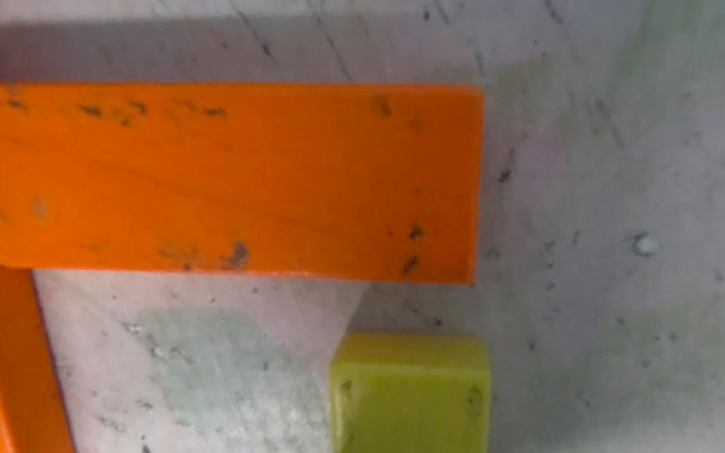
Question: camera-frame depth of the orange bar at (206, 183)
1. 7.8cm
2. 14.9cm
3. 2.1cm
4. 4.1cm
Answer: 1.

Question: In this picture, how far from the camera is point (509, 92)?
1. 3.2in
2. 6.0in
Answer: 1.

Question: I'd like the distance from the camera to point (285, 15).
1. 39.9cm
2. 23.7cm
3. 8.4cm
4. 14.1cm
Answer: 3.

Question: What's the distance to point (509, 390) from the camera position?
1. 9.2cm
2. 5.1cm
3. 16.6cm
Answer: 1.

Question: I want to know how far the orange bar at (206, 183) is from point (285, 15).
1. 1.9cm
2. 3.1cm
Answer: 2.

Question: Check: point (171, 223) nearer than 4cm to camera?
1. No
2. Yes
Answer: 1.

